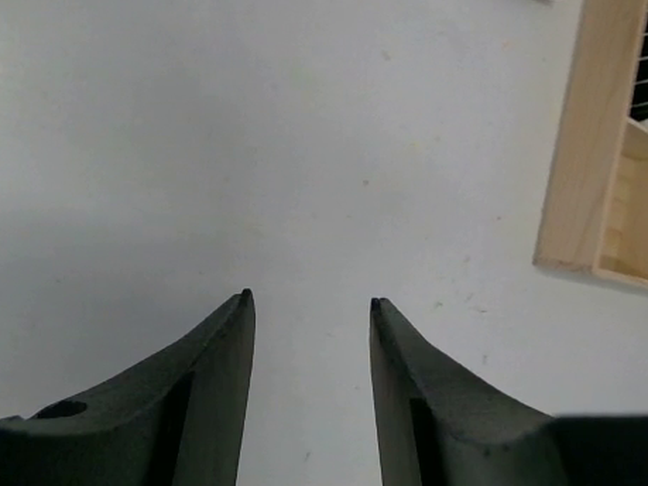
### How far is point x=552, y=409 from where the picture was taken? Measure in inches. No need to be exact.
Its depth is about 18in.

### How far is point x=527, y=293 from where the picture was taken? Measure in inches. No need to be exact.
Its depth is about 17in.

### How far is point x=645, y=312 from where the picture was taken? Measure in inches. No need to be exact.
Its depth is about 21in.

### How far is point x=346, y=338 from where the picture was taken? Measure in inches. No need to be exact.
Its depth is about 13in.

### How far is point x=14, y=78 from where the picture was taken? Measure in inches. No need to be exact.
Its depth is about 9in.

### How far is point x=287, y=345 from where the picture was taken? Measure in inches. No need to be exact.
Its depth is about 12in.

